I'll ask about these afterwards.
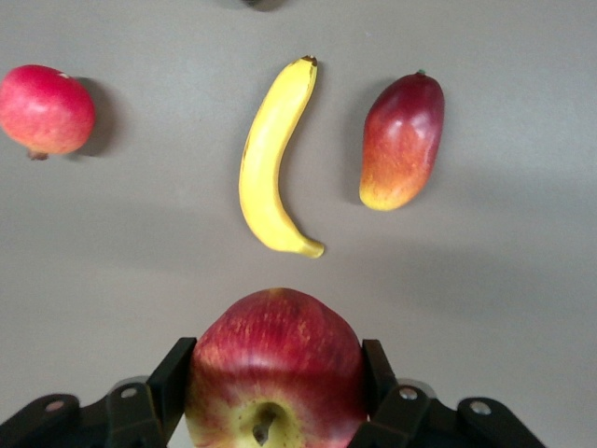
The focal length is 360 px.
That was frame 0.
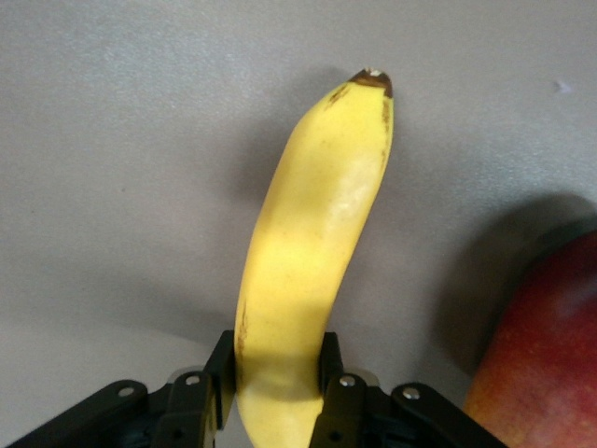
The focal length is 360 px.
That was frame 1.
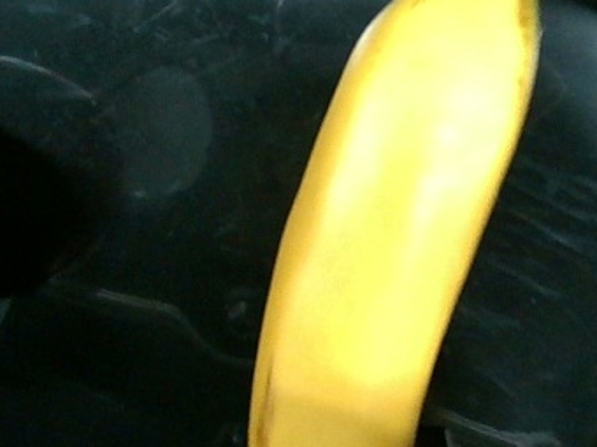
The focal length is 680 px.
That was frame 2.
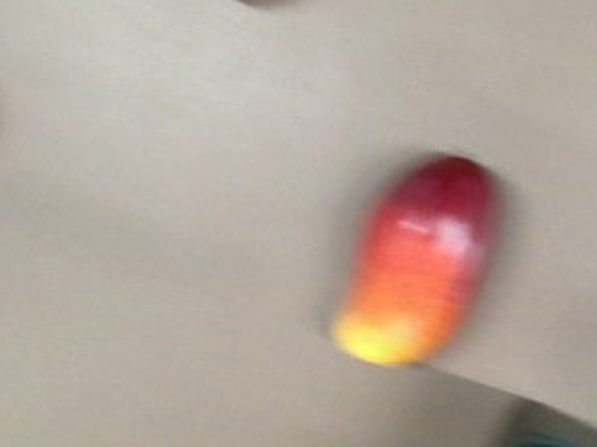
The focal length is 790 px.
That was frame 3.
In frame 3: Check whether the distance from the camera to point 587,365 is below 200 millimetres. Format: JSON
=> {"answer": false}
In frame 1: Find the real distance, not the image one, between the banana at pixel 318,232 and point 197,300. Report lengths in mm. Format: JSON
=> {"answer_mm": 78}
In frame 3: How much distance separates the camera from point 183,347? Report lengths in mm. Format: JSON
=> {"answer_mm": 482}
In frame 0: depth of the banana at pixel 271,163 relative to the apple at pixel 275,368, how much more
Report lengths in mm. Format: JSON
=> {"answer_mm": 207}
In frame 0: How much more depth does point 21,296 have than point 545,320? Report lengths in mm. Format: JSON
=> {"answer_mm": 62}
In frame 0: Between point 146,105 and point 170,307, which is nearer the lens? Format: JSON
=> {"answer": "point 146,105"}
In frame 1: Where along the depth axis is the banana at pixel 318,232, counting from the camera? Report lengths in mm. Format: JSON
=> {"answer_mm": 122}
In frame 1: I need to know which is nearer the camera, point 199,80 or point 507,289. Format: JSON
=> {"answer": "point 199,80"}
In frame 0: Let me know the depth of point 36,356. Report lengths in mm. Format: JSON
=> {"answer_mm": 468}
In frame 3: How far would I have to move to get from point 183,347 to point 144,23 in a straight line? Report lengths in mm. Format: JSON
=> {"answer_mm": 194}
